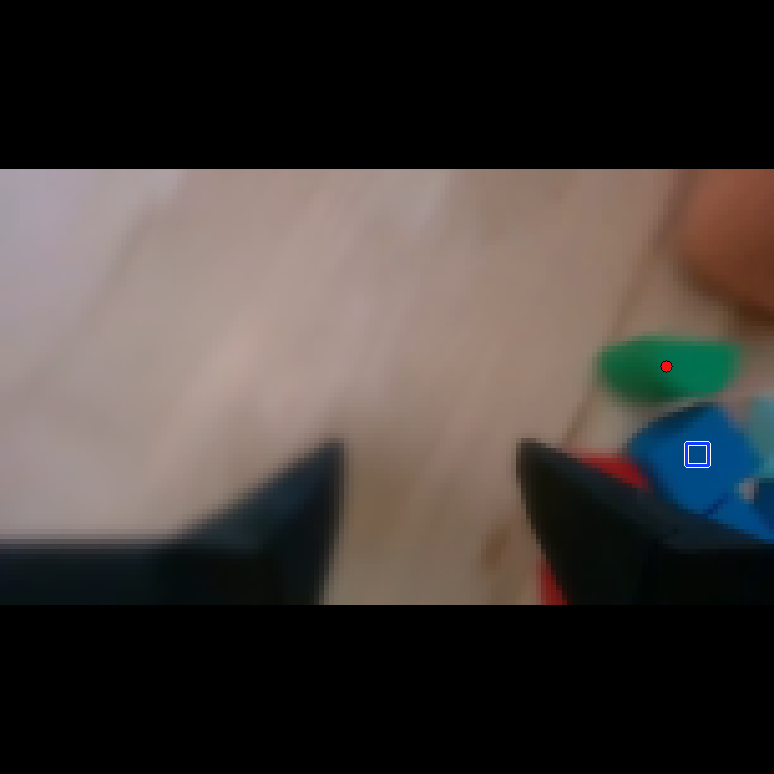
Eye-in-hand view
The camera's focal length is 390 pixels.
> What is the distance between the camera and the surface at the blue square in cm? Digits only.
14.9
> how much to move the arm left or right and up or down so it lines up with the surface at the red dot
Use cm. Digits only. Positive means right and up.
[9.4, 1.4]
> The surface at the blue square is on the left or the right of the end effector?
right
